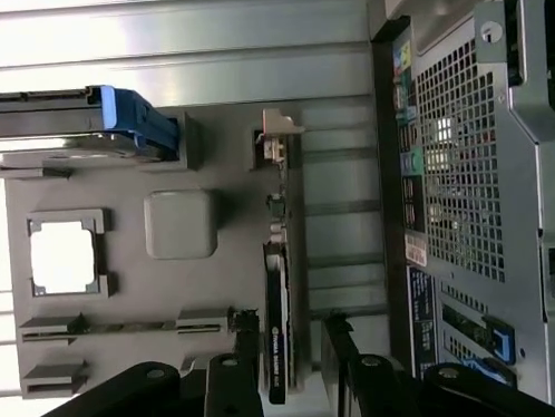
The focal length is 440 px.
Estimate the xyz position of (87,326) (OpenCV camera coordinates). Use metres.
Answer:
(-0.138, 0.085, 0.315)

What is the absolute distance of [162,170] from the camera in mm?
284

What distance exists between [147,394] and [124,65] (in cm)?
28.5

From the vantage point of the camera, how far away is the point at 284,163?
0.25m

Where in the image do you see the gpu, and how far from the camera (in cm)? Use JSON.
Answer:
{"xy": [276, 318], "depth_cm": 25.2}

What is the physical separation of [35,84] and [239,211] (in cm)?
18.1

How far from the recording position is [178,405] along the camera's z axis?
0.320 feet

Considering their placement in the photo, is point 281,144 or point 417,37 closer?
point 281,144

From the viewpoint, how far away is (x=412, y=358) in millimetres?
322

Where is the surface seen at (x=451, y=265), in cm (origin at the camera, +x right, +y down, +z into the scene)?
(9.6, 3.2, 24.5)

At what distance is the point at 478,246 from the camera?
21.5cm

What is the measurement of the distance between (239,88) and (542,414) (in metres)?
0.28

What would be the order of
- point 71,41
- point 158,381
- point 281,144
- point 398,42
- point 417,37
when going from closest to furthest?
point 158,381
point 281,144
point 417,37
point 398,42
point 71,41

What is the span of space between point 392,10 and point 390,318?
8.19 inches

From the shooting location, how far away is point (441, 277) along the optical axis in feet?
0.85

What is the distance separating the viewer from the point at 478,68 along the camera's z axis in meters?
0.20

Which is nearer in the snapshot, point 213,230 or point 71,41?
point 213,230

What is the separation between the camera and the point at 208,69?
322mm
